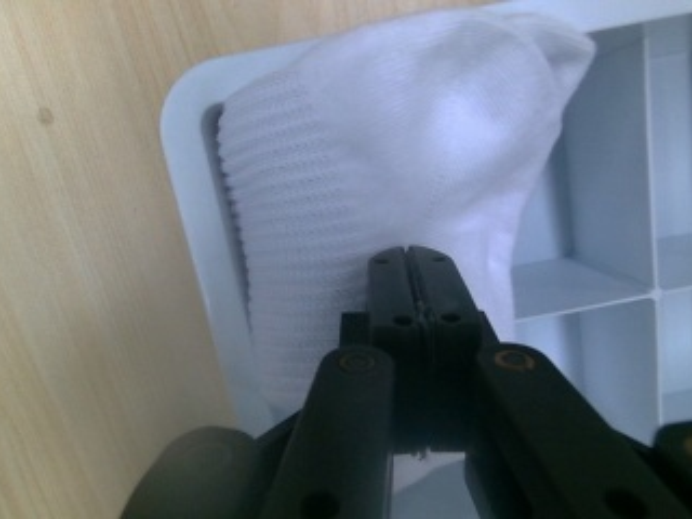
how far away is the spot at pixel <65, 338> from the camera in this shot
Tell me briefly.
20.4 cm.
How long would a straight line from the spot at pixel <65, 338> to the spot at pixel <312, 414> be? Tell me briefly.
That's roughly 18.5 cm.
camera-to-spot at pixel <126, 381> minus camera-to-spot at pixel <312, 414>? Tell me briefly.
The spot at pixel <126, 381> sits 14.9 cm further back.
The spot at pixel <651, 316> is how far from the camera? Tell me briefly.
That's 14.5 cm.
Is the spot at pixel <217, 113> in excess of 7 cm from the lens? (Y/N)
Y
Can you estimate how far the spot at pixel <217, 113> is from the spot at pixel <219, 256>? Tell me briefly.
Somewhere around 3.3 cm.
